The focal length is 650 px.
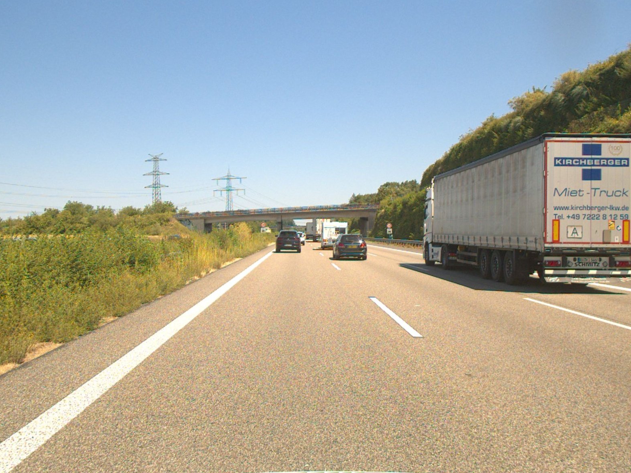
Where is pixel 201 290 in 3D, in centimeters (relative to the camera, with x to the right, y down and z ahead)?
(-298, 134, 1696)

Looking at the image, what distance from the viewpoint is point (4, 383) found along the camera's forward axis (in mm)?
6443

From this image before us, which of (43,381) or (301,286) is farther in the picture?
(301,286)

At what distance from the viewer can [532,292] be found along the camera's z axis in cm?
1707

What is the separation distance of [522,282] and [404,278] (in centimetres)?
421

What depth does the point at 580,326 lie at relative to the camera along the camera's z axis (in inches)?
429

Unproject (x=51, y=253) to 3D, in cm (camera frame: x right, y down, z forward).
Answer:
(-487, 30, 1193)

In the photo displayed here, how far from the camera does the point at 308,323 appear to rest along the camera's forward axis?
10.9 m

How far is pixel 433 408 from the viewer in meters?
5.74

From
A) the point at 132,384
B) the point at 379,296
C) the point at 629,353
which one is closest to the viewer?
the point at 132,384

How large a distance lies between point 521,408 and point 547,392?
706 mm

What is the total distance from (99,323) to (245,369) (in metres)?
4.29

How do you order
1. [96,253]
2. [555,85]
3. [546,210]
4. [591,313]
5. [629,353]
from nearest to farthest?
[629,353] < [591,313] < [96,253] < [546,210] < [555,85]

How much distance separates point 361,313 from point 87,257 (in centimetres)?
563

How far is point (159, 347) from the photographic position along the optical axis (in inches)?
339

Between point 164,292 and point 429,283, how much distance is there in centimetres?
814

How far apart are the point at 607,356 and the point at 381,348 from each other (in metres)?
2.84

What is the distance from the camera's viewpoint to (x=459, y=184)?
26119 millimetres

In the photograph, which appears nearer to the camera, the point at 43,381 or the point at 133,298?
the point at 43,381

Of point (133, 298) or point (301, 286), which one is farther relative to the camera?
point (301, 286)

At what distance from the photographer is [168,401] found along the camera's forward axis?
591cm

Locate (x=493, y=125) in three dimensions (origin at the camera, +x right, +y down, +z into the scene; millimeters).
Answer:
(20563, -12216, 75505)

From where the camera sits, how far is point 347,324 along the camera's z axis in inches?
435
